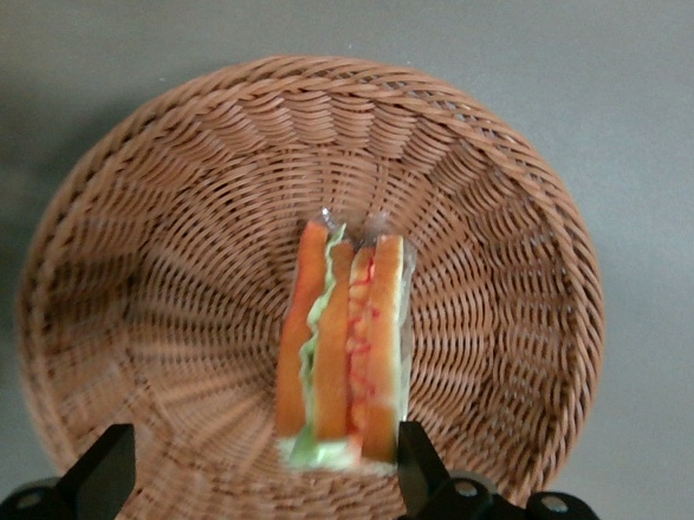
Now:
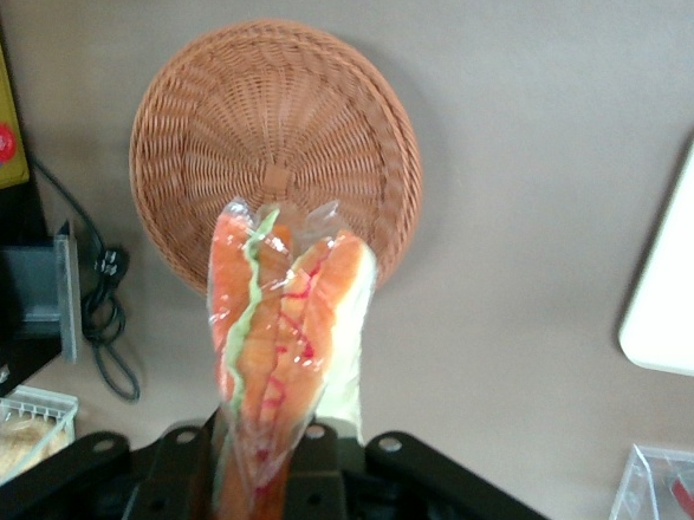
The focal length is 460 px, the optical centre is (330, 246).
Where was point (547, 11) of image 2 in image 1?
out of view
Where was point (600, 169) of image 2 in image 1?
out of view
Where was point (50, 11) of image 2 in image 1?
out of view
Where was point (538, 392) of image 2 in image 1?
out of view
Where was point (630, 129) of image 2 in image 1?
out of view
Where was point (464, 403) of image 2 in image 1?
out of view
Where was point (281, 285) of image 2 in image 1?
moved
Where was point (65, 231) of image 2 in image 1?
out of view
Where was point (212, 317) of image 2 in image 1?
moved
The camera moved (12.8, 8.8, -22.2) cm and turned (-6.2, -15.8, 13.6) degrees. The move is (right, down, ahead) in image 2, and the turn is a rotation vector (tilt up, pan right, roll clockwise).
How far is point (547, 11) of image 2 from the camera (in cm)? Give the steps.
In image 1: out of view, so can't triangulate
Estimated depth ≈ 40.7 cm
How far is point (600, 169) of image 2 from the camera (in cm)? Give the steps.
In image 1: out of view, so can't triangulate
Estimated depth ≈ 44.4 cm
